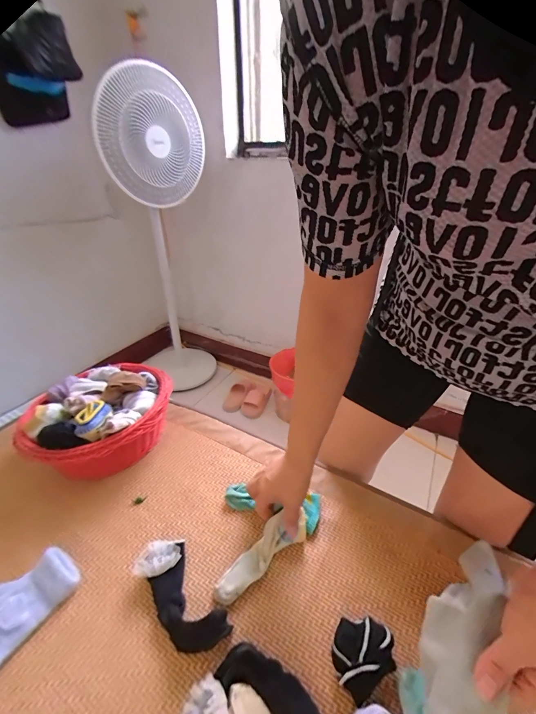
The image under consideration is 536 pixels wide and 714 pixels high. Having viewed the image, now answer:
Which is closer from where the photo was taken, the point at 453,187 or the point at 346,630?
the point at 453,187

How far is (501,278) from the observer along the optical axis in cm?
23.9

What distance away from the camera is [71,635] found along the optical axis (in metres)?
0.399

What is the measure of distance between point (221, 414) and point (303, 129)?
4.148 feet

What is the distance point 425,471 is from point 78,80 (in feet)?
5.978

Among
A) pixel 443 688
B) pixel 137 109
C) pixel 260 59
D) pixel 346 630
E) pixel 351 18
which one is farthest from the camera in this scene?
pixel 260 59

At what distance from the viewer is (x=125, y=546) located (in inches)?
19.10

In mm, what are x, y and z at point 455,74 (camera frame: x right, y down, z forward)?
(99, -149, 163)

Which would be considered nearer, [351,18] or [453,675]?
[351,18]

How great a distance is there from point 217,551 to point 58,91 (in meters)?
1.536

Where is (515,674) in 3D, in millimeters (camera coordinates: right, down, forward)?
(213, 273, 267)

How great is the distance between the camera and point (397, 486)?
1166 mm

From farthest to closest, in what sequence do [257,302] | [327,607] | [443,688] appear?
[257,302]
[327,607]
[443,688]

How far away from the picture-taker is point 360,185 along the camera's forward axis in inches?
9.43

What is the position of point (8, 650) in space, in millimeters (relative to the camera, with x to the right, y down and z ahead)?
(-314, 357, 376)

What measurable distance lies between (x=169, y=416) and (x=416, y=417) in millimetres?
514

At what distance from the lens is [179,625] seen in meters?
0.391

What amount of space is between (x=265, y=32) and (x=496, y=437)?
1.487 meters

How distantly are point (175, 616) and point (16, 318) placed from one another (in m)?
1.361

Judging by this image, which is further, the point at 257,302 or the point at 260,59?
the point at 257,302

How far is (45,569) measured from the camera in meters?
0.435

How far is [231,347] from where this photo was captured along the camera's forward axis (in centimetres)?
166.7

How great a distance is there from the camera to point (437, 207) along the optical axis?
0.208 metres
